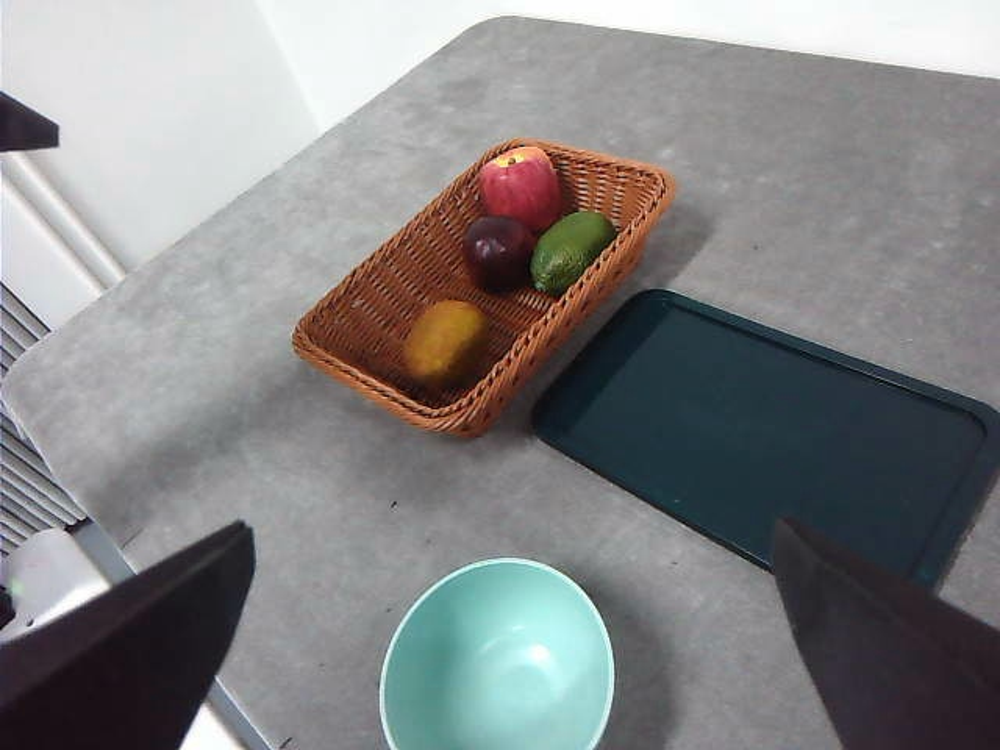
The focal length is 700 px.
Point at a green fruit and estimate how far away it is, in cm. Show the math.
Position in the image: (569, 247)
Edge pixels: (533, 286), (600, 212)
Size in the image = √((600 − 533)² + (286 − 212)²) = 100 px
Physical size ≈ 7.8 cm
Depth = focal length × physical size ÷ size in the image = 700 × 7.8 ÷ 100 = 54.6 cm
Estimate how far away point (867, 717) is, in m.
0.095
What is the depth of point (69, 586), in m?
0.517
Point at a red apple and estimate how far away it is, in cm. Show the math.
Position in the image: (521, 186)
Edge pixels: (487, 210), (558, 174)
Size in the image = √((558 − 487)² + (210 − 174)²) = 80 px
Physical size ≈ 6.7 cm
Depth = focal length × physical size ÷ size in the image = 700 × 6.7 ÷ 80 = 58.6 cm
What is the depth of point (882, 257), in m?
0.533
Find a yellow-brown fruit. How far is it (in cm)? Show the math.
Position in the image: (446, 342)
Edge pixels: (417, 380), (474, 305)
Size in the image = √((474 − 417)² + (380 − 305)²) = 94 px
Physical size ≈ 7.0 cm
Depth = focal length × physical size ÷ size in the image = 700 × 7.0 ÷ 94 = 52.1 cm
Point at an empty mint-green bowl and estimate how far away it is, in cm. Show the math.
Position in the image: (497, 657)
Edge pixels: (386, 653), (613, 653)
Size in the image = 613 − 386 = 227 px
Physical size ≈ 12.1 cm
Depth = focal length × physical size ÷ size in the image = 700 × 12.1 ÷ 227 = 37.3 cm
